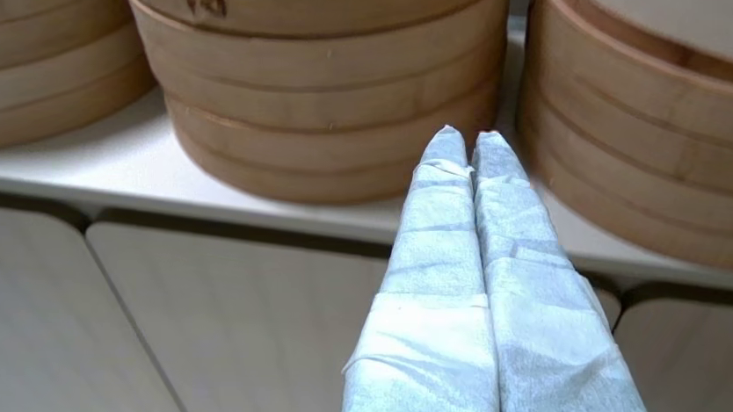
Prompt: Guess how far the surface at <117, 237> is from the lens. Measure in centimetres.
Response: 48.0

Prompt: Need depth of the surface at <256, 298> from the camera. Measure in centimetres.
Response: 49.8

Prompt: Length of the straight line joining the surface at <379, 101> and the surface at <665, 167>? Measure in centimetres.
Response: 17.8

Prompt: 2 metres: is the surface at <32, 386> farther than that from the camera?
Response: no

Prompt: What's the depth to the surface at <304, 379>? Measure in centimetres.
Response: 59.8

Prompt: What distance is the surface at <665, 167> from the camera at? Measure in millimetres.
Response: 324

